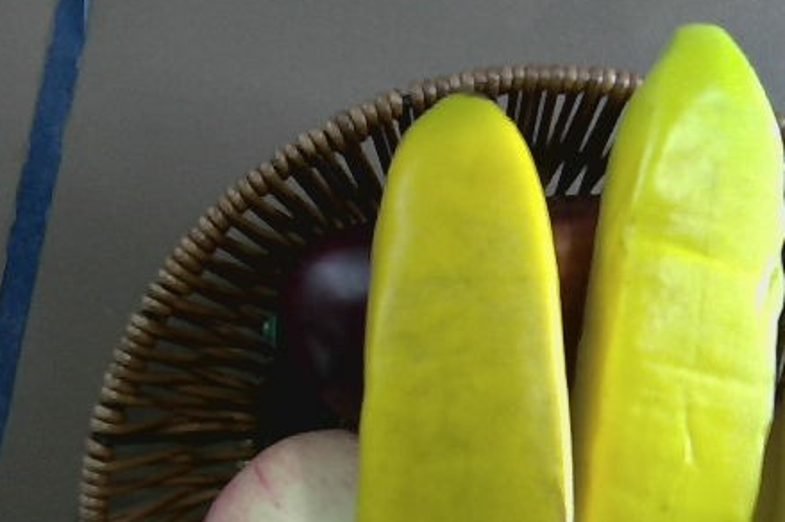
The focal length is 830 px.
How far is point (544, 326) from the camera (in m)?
0.14
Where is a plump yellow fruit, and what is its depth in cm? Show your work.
Position in the image: (673, 395)
Opposite edges: (578, 369), (773, 393)
Size in pixels = √((773 - 578)² + (393 - 369)²) = 196 px
Physical size ≈ 3.6 cm
Depth = focal length × physical size / size in pixels = 830 × 3.6 / 196 = 15.2 cm
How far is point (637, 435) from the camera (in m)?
0.15
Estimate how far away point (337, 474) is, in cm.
18.9
